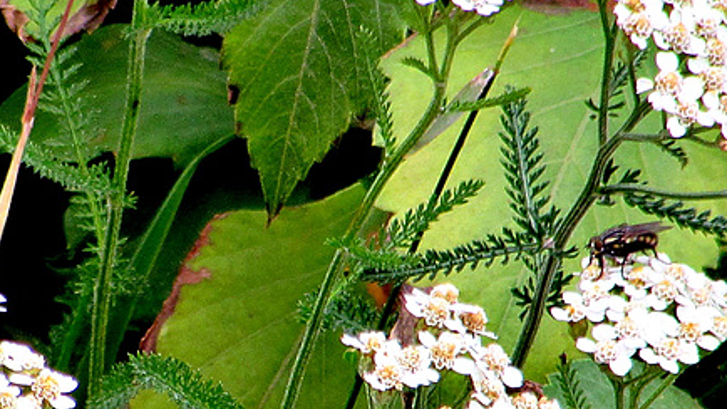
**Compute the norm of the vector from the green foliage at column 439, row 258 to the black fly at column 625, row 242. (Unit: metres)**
0.021 metres

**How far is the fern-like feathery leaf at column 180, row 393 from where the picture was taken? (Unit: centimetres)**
18.3 centimetres

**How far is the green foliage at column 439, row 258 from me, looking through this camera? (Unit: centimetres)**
18.6 centimetres

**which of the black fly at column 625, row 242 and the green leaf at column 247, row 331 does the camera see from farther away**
The green leaf

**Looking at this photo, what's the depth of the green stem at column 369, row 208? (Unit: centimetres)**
19.6 centimetres

